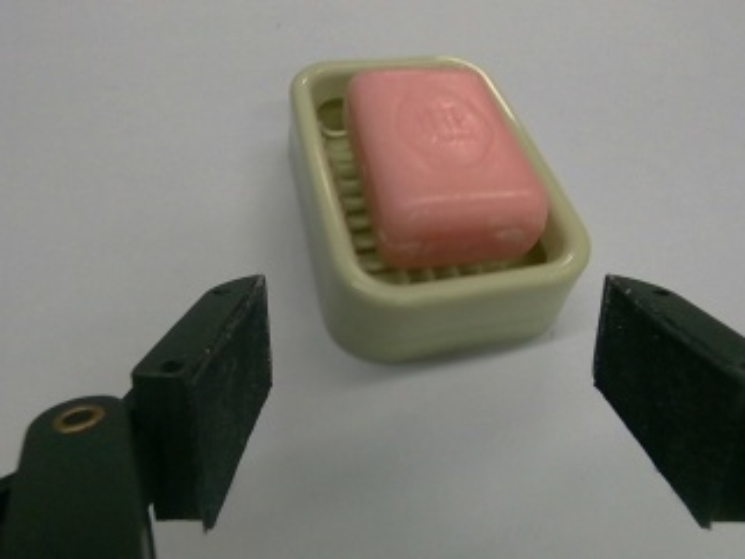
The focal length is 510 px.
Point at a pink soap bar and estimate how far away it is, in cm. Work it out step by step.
Position in the image: (443, 164)
Endpoints: (361, 186), (517, 145)
Size in the image = sqrt((517 - 361)^2 + (186 - 145)^2) = 161 px
True size: about 5.3 cm
Depth = focal length * true size / size in the image = 510 * 5.3 / 161 = 16.8 cm
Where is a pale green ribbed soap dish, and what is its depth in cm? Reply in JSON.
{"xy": [445, 308], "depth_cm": 14.9}
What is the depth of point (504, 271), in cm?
15.1
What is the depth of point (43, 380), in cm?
15.3
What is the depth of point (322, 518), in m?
0.14
